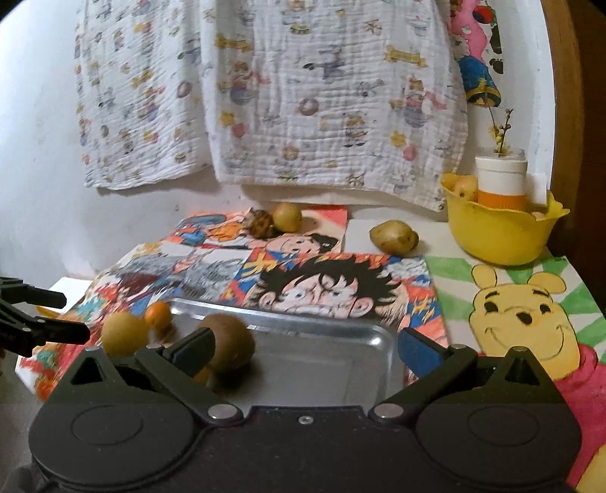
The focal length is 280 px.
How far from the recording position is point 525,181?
0.980 ft

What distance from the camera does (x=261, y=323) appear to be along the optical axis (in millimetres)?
298

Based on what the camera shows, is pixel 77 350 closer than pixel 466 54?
Yes

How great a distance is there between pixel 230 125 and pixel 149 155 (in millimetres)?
274

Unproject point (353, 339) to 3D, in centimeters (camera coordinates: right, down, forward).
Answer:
(4.6, 7.6, 26.7)

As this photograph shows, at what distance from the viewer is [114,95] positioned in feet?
1.648

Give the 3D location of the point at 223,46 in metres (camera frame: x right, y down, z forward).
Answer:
(-0.150, -0.384, 0.383)

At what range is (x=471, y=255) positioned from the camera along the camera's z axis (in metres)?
0.389

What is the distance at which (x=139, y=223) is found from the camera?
701 mm

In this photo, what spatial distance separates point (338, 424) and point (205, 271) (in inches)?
15.47

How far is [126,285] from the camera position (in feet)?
1.213

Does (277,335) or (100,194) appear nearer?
(277,335)

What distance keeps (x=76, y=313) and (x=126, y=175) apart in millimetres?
435

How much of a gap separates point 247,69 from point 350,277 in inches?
15.85

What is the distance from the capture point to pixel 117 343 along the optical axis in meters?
0.221

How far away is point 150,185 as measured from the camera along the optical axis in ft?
2.061

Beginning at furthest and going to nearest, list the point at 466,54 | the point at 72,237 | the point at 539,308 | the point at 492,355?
the point at 72,237, the point at 466,54, the point at 539,308, the point at 492,355

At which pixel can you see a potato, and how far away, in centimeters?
(393, 237), 37.9 centimeters
